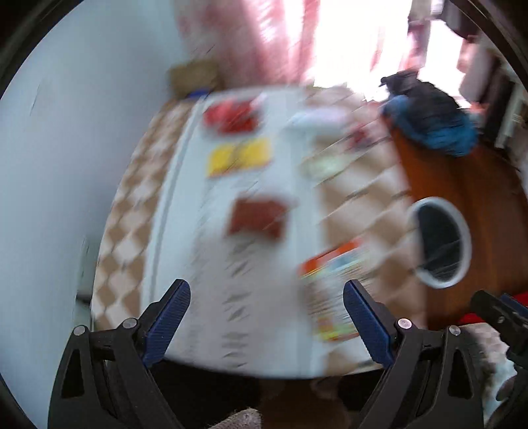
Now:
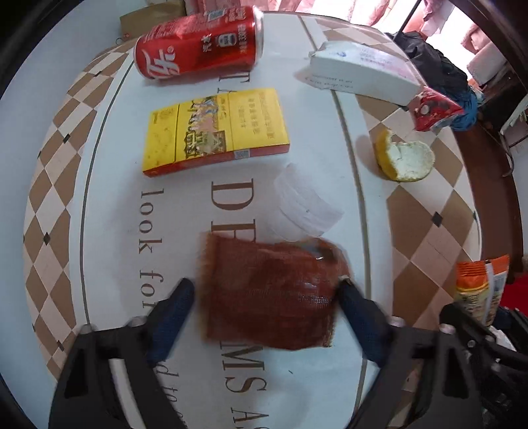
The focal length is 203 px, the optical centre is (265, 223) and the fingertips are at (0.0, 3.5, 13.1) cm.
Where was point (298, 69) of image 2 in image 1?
[283, 126]
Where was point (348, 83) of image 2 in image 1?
[307, 131]
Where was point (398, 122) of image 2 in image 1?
[337, 147]
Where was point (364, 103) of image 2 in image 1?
[318, 140]
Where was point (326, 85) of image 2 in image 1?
[296, 133]
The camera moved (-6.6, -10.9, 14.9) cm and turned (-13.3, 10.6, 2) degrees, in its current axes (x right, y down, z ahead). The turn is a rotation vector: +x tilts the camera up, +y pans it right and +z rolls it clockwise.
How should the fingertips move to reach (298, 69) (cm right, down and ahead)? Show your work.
In image 1: (283, 126)
Lens distortion: too large to triangulate
Depth by eye ≈ 15.4 cm
Right of the camera ≈ 3.3 cm
Down from the camera ≈ -15.1 cm
Offset = (right, down, depth) - fingertips = (3.3, -15.1, 15.4) - (0.0, 3.5, 13.1) = (3.3, -18.6, 2.3) cm
Is that point where the fingertips would close? no
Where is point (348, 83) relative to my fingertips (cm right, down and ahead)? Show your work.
In image 1: (307, 131)
Lens distortion: too large to triangulate
Depth by eye ≈ 13.6 cm
Right of the camera ≈ 7.3 cm
Down from the camera ≈ -12.4 cm
Offset = (right, down, depth) - fingertips = (7.3, -12.4, 13.6) - (0.0, 3.5, 13.1) = (7.3, -15.9, 0.5) cm
Is that point where the fingertips would close? no
